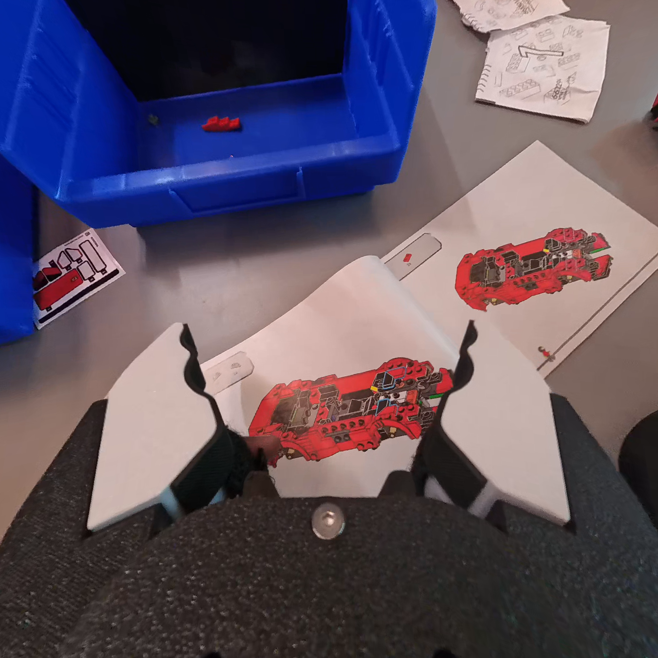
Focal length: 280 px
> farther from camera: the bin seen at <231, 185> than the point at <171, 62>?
no
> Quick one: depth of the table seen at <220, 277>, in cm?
The depth is 19.8 cm.
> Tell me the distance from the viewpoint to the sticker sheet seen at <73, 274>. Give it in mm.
I'd say 201 mm.
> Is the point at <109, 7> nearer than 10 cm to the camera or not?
no
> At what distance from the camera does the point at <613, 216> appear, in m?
0.203 m from the camera.
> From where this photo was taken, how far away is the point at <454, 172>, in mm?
219 mm from the camera.
